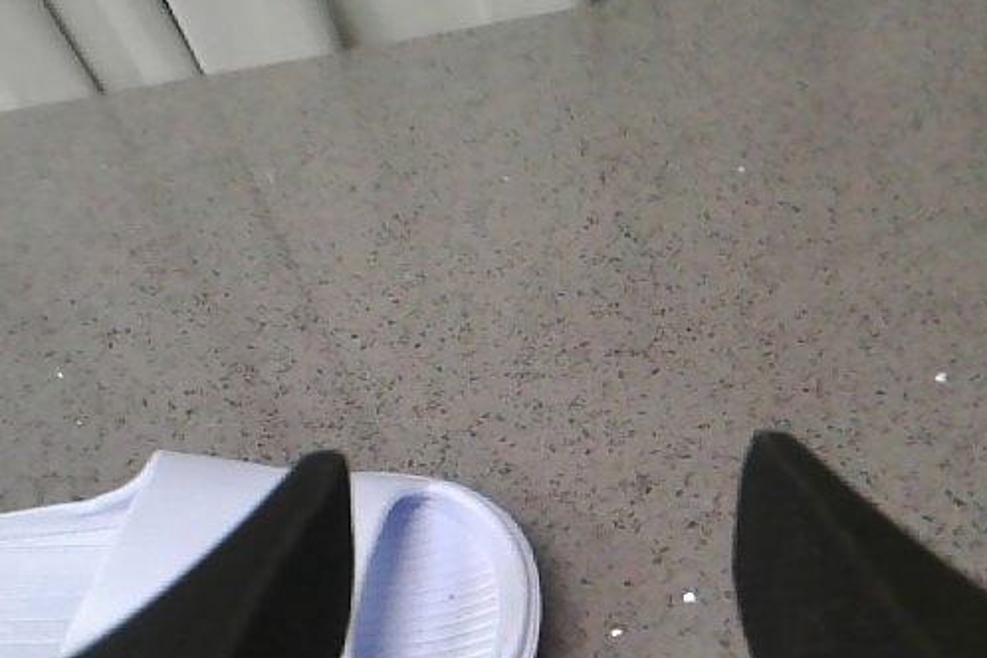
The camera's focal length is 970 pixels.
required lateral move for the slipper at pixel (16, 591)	Left.
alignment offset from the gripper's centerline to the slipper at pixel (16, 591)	Left: 177 mm / down: 153 mm.
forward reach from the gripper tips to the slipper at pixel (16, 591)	173 mm.
